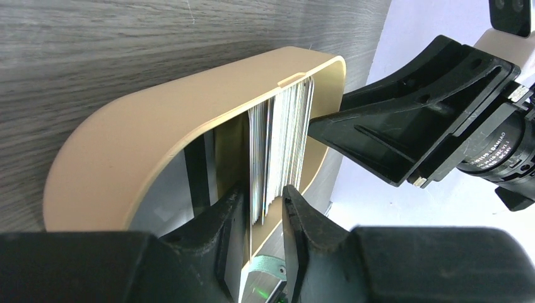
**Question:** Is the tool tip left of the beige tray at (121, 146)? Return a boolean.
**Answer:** false

